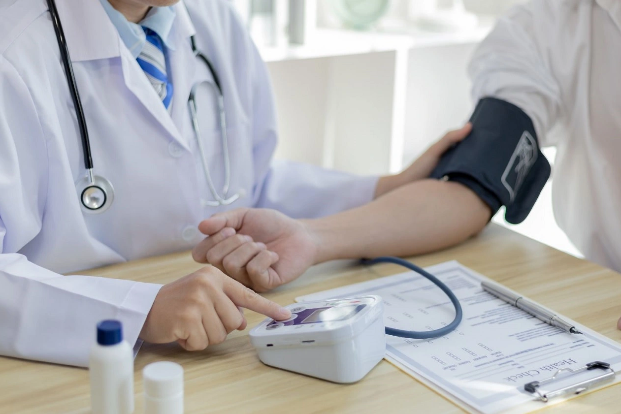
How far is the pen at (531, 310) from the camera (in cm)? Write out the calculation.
Edges: (481, 282), (581, 334)
Physical span across the view ≈ 16.2 cm
Span in the image = √((581 - 481)² + (334 - 282)²) = 113 px
Focal length ≈ 720 px
Depth = focal length × physical span / span in the image = 720 × 16.2 / 113 = 103.2 cm
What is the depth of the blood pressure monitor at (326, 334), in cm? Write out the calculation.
Edges: (250, 342), (385, 328)
Physical span across the view ≈ 16.0 cm
Span in the image = √((385 - 250)² + (342 - 328)²) = 136 px
Depth = focal length × physical span / span in the image = 720 × 16.0 / 136 = 84.7 cm
